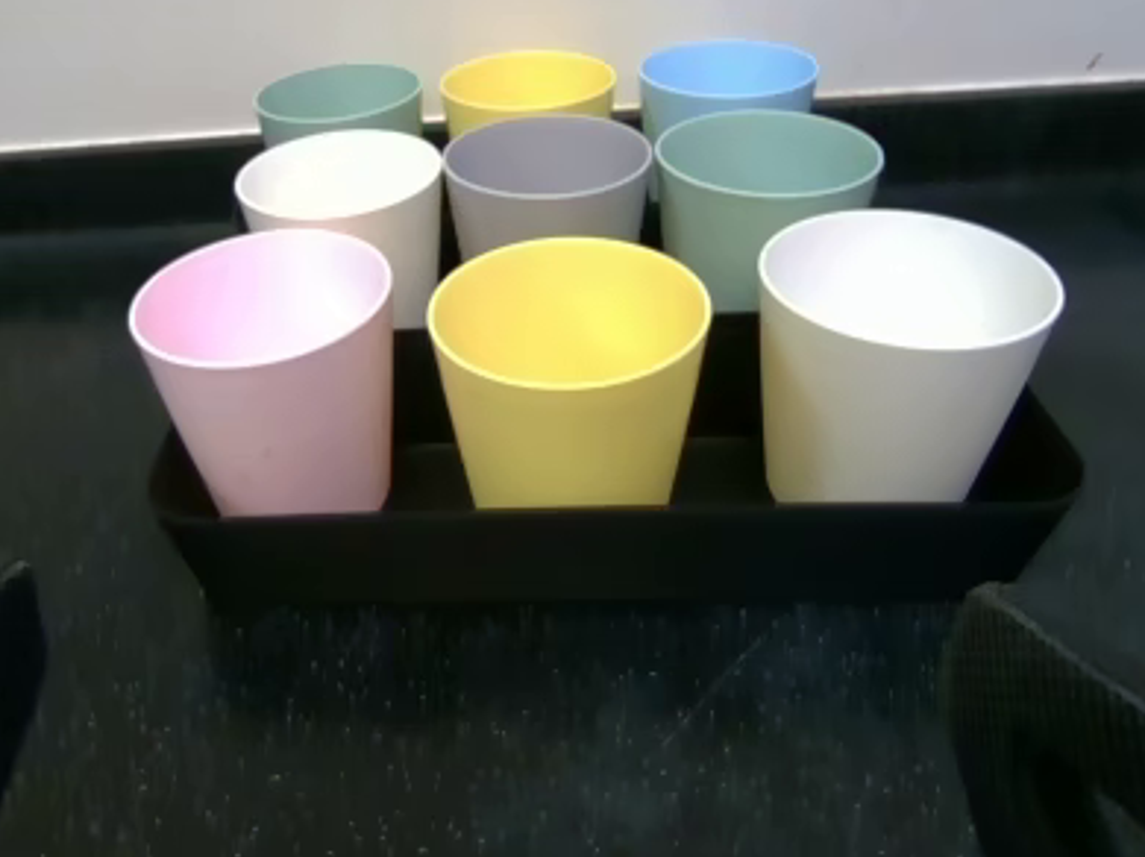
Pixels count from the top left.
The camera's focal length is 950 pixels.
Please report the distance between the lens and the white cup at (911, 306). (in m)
0.282

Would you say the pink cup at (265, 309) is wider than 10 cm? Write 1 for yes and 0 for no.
0

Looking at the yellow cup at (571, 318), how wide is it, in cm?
6.4

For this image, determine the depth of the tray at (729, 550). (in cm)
26.3

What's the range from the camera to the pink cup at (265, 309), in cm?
29.5

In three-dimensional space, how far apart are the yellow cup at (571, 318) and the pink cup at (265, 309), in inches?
3.7

